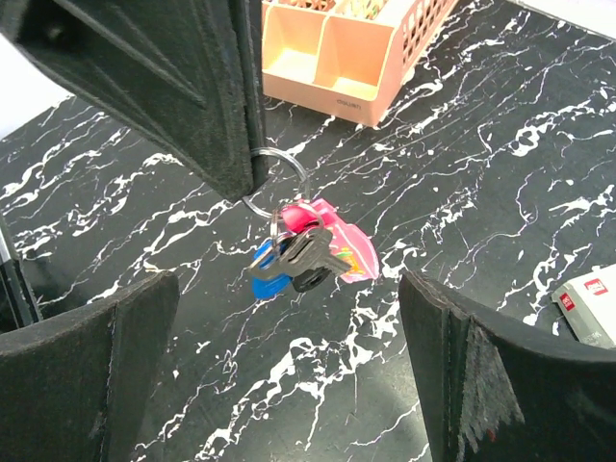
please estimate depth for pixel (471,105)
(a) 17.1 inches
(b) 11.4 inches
a
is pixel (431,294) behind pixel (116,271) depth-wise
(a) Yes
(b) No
b
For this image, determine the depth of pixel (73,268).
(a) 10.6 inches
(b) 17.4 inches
b
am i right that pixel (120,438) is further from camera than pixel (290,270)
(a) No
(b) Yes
a
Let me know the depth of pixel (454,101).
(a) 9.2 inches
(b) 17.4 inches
b
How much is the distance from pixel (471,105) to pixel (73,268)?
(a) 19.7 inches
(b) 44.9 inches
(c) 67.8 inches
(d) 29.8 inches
a
